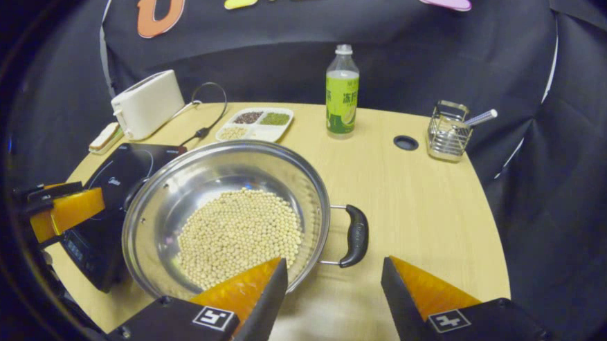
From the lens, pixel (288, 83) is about 651 millimetres away.
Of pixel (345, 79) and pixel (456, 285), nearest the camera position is pixel (456, 285).
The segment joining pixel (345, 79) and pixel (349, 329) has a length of 433 millimetres.
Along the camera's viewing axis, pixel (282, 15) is 496 millimetres out.
